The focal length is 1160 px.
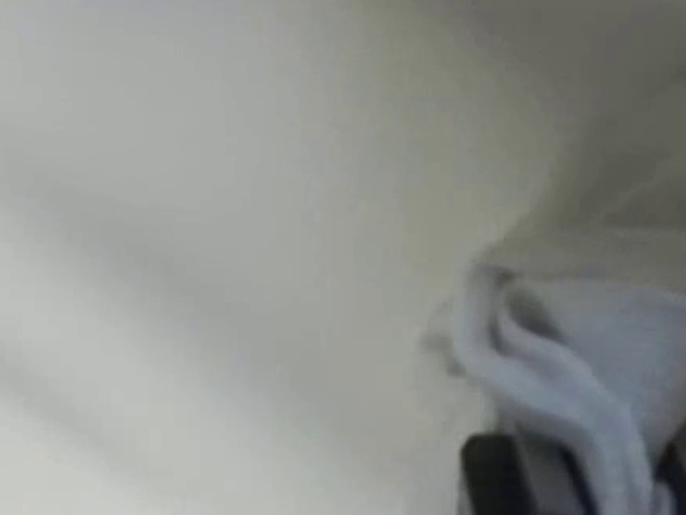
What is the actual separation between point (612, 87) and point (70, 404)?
102 millimetres

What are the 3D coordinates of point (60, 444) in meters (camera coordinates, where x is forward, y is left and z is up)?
(0.199, 0.048, -0.032)

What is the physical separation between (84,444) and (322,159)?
0.065 metres

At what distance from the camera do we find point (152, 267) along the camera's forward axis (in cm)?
19.0

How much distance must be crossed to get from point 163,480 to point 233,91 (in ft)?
0.219

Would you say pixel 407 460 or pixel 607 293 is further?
pixel 407 460

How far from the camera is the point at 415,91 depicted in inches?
6.96

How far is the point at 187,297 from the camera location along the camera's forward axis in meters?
0.190

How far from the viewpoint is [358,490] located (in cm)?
19.1

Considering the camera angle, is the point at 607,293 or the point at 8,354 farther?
the point at 8,354

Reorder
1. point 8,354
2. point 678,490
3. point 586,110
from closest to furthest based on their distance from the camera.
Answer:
point 678,490 < point 586,110 < point 8,354

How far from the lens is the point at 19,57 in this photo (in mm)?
187

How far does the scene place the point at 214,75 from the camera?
0.182 metres

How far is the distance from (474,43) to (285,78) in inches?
1.14

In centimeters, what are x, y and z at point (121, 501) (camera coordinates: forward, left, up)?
(19.9, 3.8, -4.2)

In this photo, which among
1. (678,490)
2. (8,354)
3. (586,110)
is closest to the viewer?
(678,490)

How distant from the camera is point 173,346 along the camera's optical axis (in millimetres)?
192

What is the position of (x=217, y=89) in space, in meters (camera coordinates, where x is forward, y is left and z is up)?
(0.182, 0.019, 0.026)

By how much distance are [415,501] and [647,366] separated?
0.168 feet

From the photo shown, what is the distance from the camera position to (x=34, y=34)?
18.6cm

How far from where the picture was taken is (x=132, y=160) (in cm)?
18.7
